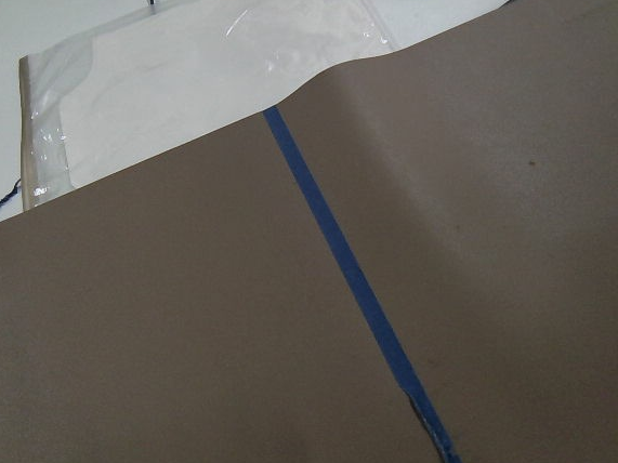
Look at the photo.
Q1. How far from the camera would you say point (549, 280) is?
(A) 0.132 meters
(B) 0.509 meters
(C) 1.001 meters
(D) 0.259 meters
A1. (D) 0.259 meters

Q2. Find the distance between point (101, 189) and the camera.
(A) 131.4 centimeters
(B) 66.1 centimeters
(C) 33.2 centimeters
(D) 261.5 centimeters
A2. (C) 33.2 centimeters

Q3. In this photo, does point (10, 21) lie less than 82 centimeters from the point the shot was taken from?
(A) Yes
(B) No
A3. (A) Yes

